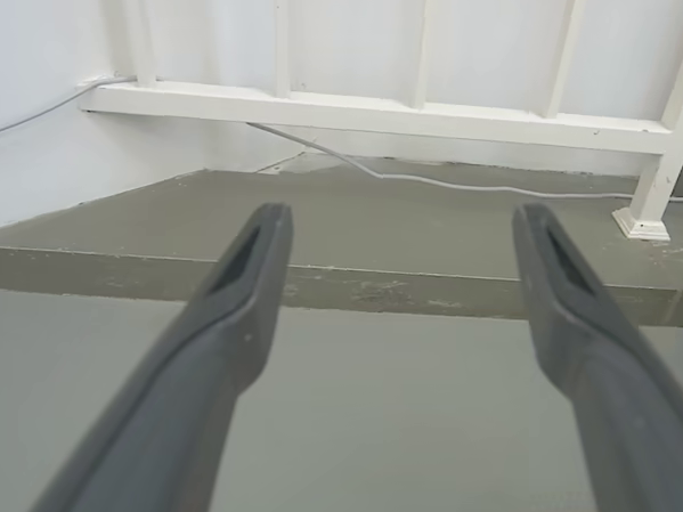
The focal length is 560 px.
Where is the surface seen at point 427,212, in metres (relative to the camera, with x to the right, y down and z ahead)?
(0.139, -0.071, 0.895)

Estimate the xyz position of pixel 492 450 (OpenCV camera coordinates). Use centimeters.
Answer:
(17.1, 21.9, 64.5)

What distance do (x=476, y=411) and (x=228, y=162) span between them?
57.9 cm

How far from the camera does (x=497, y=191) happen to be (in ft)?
3.14

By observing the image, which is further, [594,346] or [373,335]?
[373,335]

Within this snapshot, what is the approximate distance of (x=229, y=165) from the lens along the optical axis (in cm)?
97.8

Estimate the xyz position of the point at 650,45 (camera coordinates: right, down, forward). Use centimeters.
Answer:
(56.2, -38.1, 93.4)

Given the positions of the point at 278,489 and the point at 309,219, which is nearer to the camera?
the point at 278,489

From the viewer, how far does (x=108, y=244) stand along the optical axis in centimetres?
78.9

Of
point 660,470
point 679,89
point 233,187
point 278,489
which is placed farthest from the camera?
point 233,187

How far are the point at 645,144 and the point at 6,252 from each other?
0.91 m

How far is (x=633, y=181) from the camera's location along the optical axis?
1010 millimetres

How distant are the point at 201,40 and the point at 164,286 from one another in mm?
370

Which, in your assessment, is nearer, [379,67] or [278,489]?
[278,489]

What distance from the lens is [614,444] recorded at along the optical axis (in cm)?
6.9

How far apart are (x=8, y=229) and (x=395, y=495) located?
0.62 meters

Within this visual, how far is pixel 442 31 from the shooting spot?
93.2 centimetres

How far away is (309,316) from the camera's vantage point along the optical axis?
79.8 cm

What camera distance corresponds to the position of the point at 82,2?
697 millimetres

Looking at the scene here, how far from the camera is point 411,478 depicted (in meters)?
0.62

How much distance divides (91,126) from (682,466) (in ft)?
2.83

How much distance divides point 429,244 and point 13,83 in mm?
591

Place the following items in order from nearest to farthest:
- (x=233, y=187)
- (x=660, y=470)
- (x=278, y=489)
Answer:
1. (x=660, y=470)
2. (x=278, y=489)
3. (x=233, y=187)
